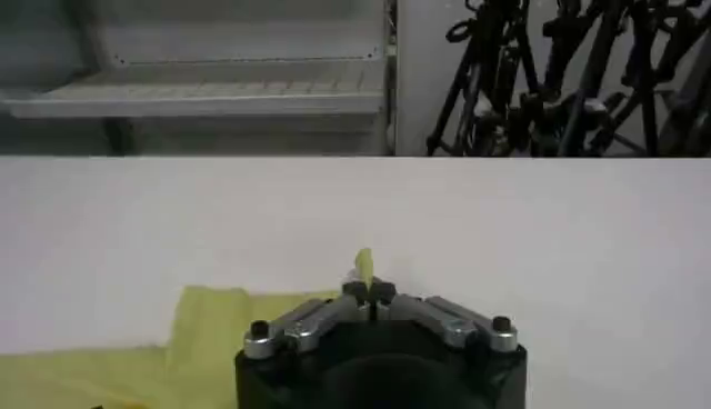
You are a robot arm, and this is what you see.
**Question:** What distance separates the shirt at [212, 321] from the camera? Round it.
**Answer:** about 21 cm

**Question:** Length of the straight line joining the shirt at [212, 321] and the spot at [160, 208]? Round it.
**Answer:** about 15 cm

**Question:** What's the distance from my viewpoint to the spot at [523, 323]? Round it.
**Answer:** about 20 cm

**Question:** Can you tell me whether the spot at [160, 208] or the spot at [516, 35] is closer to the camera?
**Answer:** the spot at [160, 208]

